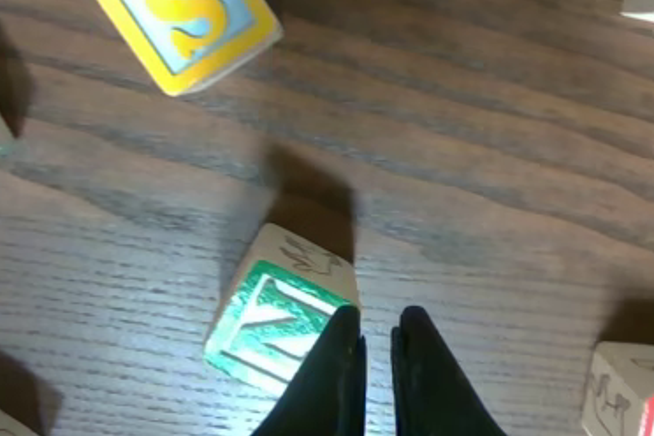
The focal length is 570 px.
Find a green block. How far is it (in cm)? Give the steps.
Location: (278, 310)
Endpoints: (245, 381), (299, 278)
Span in pixels = sqrt((299 - 245)^2 + (381 - 278)^2) = 116 px
Real span: about 2.9 cm
Depth = focal length * real span / span in pixels = 570 * 2.9 / 116 = 14.2 cm
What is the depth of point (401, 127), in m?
0.164
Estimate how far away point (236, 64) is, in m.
0.141
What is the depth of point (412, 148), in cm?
16.6
